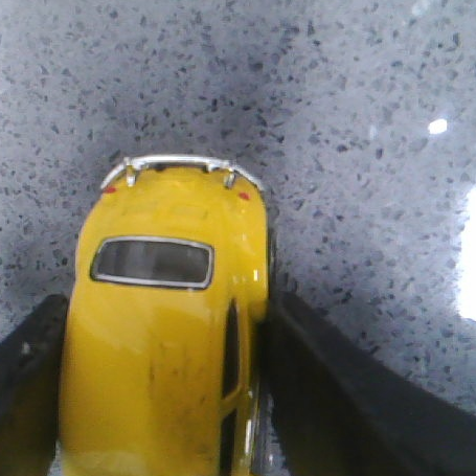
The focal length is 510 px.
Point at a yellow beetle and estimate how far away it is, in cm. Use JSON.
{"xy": [159, 405], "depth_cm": 9.4}
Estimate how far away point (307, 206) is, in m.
0.127
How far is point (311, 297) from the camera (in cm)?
12.8
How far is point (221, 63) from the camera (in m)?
0.131
